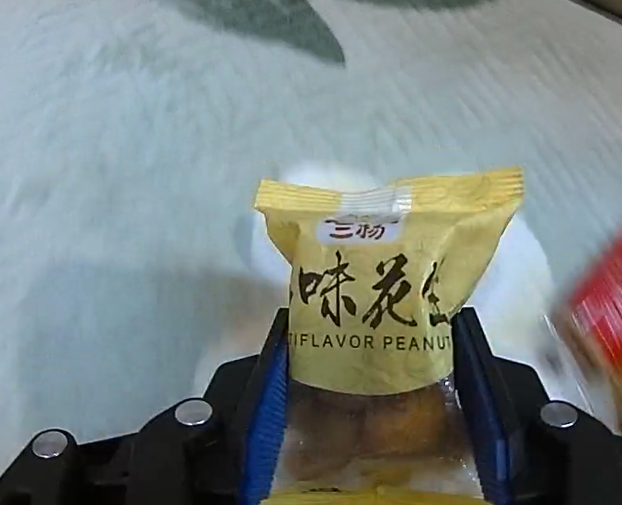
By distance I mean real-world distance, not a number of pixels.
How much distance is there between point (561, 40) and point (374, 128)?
0.111m

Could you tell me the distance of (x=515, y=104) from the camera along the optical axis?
18.9 centimetres

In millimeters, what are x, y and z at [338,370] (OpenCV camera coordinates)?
(6, 27, 108)

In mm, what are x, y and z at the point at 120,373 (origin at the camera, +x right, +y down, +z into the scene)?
(-62, 40, 148)

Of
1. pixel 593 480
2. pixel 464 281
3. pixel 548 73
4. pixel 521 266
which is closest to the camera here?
pixel 593 480

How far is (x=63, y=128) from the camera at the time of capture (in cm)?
16.4

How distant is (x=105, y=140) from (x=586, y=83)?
212 mm

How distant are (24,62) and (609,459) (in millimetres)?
226

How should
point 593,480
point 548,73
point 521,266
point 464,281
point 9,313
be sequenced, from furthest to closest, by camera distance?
point 548,73 > point 521,266 > point 9,313 > point 464,281 > point 593,480

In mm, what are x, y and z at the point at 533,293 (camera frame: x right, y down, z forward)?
(83, 17, 171)

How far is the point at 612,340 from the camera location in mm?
158

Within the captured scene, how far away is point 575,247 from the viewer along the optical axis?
178mm

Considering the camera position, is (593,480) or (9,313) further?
(9,313)

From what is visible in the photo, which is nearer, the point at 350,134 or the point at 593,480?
the point at 593,480

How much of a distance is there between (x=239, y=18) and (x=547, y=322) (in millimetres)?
172

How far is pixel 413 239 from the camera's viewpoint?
10.8cm

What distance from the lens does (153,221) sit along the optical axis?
0.531 ft

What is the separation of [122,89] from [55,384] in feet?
0.360

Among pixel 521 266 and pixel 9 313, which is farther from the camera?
pixel 521 266

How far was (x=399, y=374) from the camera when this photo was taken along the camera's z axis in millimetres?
106

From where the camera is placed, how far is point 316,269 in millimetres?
112

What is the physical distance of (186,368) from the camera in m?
0.152

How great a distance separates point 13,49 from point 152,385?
0.149 meters
